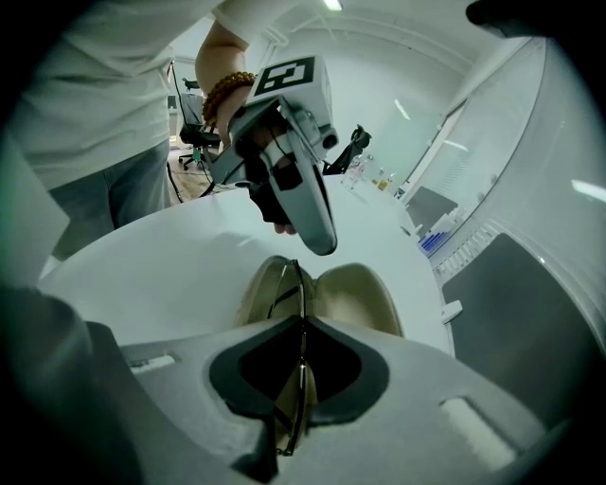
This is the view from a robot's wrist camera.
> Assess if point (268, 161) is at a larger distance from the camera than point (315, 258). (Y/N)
N
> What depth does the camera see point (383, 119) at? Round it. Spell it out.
One hundred forty-five centimetres
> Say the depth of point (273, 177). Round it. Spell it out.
Eleven centimetres
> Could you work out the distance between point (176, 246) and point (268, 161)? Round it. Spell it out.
Eighteen centimetres
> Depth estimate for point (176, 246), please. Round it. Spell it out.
Sixteen centimetres
